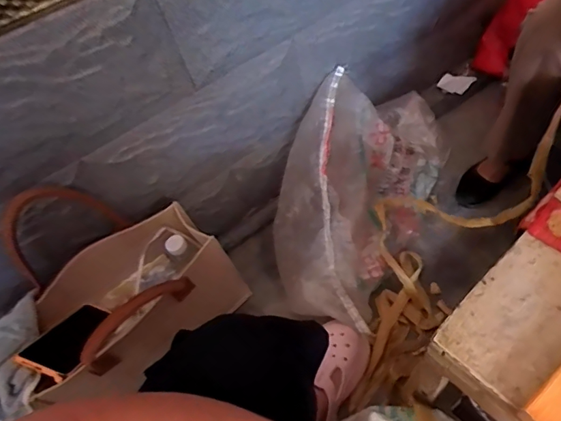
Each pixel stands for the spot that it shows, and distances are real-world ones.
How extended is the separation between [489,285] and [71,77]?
1.895 ft

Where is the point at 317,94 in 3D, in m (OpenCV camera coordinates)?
(0.082, -0.241, 0.932)

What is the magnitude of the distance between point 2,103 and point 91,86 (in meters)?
0.10

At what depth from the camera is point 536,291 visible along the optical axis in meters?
0.41

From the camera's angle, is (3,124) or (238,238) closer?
(3,124)

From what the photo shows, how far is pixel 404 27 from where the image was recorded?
3.197 feet

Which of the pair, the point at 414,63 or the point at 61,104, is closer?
the point at 61,104

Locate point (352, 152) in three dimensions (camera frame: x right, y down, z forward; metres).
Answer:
(0.153, -0.121, 0.924)

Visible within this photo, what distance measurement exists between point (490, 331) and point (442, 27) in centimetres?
89.1

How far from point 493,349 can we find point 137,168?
2.037 feet

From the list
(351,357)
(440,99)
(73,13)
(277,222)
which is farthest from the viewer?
(440,99)

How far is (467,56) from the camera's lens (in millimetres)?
1210

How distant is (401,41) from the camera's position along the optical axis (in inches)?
39.28

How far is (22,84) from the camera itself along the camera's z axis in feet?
2.01

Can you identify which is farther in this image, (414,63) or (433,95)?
(433,95)

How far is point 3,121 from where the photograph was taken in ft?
2.07

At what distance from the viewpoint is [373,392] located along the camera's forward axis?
2.644 ft

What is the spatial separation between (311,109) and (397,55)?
11.00 inches

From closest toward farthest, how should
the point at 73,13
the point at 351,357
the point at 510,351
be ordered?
the point at 510,351
the point at 73,13
the point at 351,357

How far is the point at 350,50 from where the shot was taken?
3.033 feet

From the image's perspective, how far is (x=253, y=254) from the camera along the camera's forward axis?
100.3 cm

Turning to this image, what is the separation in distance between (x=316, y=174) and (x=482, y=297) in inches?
18.86

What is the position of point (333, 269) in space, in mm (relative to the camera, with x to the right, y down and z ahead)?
(99, 104, 810)
